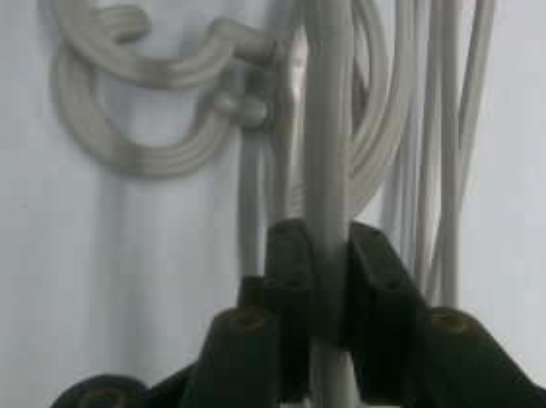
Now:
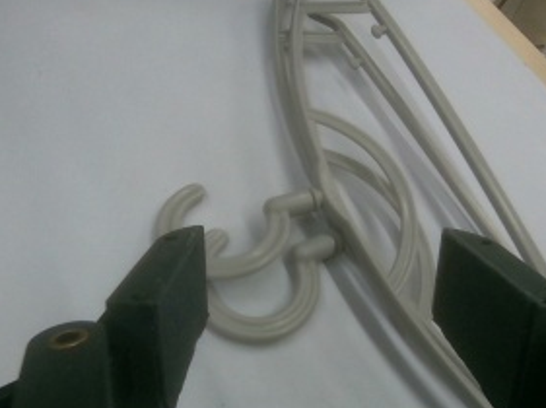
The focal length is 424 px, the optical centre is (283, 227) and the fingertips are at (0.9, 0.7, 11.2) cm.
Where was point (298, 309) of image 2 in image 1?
[179, 157]
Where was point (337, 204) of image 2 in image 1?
[294, 74]
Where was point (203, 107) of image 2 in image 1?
out of view
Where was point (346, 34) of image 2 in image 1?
out of view
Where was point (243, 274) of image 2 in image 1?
[141, 84]
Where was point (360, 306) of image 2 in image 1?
[250, 192]
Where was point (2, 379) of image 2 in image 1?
out of view
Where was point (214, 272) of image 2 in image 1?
[106, 61]
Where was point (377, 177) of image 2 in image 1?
[358, 75]
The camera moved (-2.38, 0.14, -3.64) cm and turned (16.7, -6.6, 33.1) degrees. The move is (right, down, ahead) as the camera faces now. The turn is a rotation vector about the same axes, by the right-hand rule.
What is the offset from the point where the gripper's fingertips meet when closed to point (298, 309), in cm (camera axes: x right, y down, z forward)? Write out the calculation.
In image 1: (179, 157)
Lens distortion: small
With the camera's turn undone = (179, 157) rotated by (-16.7, 6.6, -33.1) degrees = (240, 329)
Disparity in x = 240 - 298 = -58 px
Pixels from centre = 240 - 283 = -43 px
Depth = (focal length * move right - pixels from centre * move ahead) / disparity = (424 * (-2.38) - (-43) * (-3.64)) / (-58) = (-1009.12 - 156.52) / (-58) = -1165.64 / (-58) = 20.1 cm
Right of the camera = (x - centre x) * depth / focal length = (298 - 283) * 20.1 / 424 = 0.7 cm
Down from the camera = (y - centre y) * depth / focal length = (309 - 227) * 20.1 / 424 = 3.9 cm
Offset = (right, down, depth) - fingertips = (0.7, 3.9, 20.1) - (0.9, 0.7, 11.2) = (-0.2, 3.2, 8.9) cm
Would the fingertips close on that exact spot? no
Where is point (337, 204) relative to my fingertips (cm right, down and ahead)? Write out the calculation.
In image 1: (294, 74)
Lens distortion: small
With the camera's turn undone = (294, 74) rotated by (-16.7, 6.6, -33.1) degrees = (292, 202)
Disparity in x = 292 - 337 = -45 px
Pixels from centre = 292 - 283 = 9 px
Depth = (focal length * move right - pixels from centre * move ahead) / disparity = (424 * (-2.38) - 9 * (-3.64)) / (-45) = (-1009.12 - (-32.76)) / (-45) = -976.36 / (-45) = 21.7 cm
Right of the camera = (x - centre x) * depth / focal length = (337 - 283) * 21.7 / 424 = 2.8 cm
Down from the camera = (y - centre y) * depth / focal length = (204 - 227) * 21.7 / 424 = -1.2 cm
Offset = (right, down, depth) - fingertips = (2.8, -1.2, 21.7) - (0.9, 0.7, 11.2) = (1.9, -1.9, 10.5) cm
Would the fingertips close on that exact spot? no
